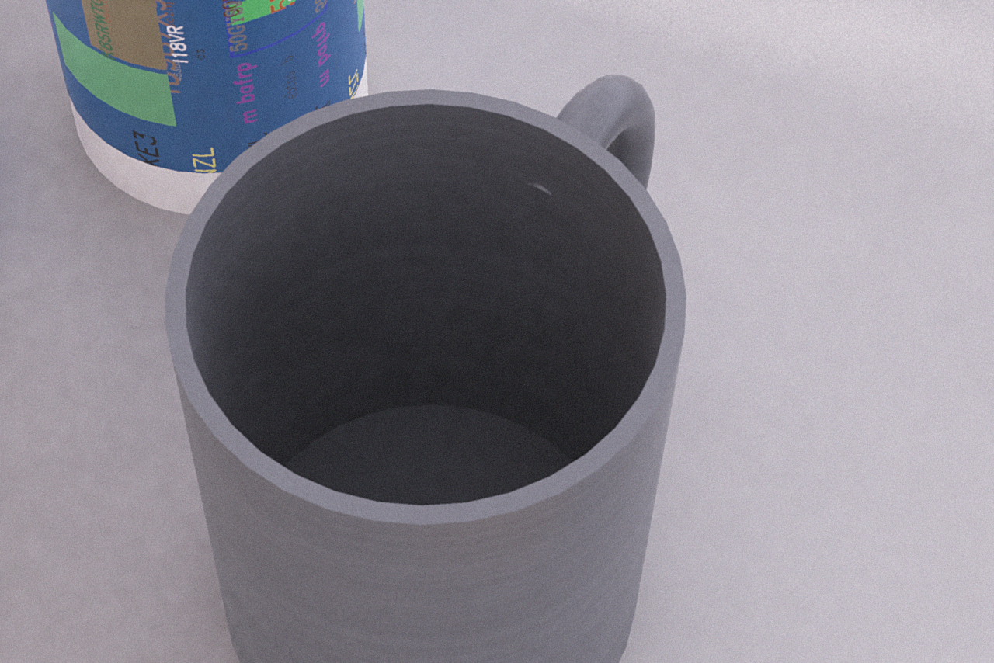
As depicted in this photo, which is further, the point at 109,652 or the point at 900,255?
the point at 900,255

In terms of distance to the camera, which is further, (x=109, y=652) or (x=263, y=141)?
(x=109, y=652)

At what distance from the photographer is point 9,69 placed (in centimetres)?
45.9

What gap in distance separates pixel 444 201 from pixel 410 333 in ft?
0.14

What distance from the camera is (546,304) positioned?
1.210ft

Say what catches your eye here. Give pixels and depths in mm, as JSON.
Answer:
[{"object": "mug", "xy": [432, 377], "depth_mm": 402}]

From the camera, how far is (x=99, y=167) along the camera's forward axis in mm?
443

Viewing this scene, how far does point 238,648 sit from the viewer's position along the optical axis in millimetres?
378

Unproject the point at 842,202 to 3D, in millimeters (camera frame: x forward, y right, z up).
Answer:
(444, 73, 27)

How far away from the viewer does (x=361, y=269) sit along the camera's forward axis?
0.37 metres

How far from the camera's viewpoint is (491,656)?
0.33 metres

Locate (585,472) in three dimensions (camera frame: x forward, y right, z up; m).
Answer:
(0.297, 0.013, -0.020)

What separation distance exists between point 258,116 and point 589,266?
9.6 centimetres

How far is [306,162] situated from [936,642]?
151 mm

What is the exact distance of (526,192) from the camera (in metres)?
0.34

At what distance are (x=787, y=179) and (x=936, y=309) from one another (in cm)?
4.3

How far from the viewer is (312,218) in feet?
1.14

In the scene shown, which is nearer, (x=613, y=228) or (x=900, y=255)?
(x=613, y=228)
